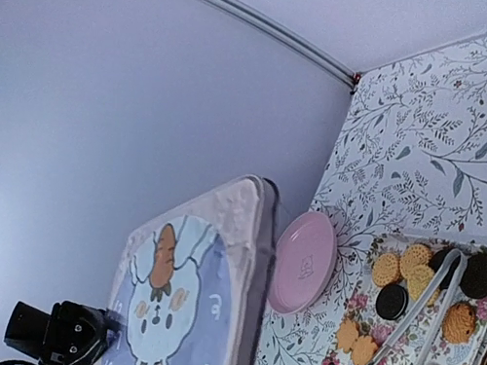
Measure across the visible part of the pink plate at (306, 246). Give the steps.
Physical span ≈ 18.3 cm
Endpoints: (296, 310), (313, 212)
Span in pixels = sqrt((313 - 296)^2 + (310 - 212)^2) = 99 px
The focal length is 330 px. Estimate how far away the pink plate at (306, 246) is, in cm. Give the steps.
Distance = focal length * physical span / span in pixels = 330 * 18.3 / 99 = 61.0 cm
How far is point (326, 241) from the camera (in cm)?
55.5
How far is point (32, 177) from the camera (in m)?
0.603
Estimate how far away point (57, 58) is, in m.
0.576
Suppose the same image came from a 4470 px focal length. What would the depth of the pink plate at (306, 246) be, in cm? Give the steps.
Distance = focal length * physical span / span in pixels = 4470 * 18.3 / 99 = 826.3 cm
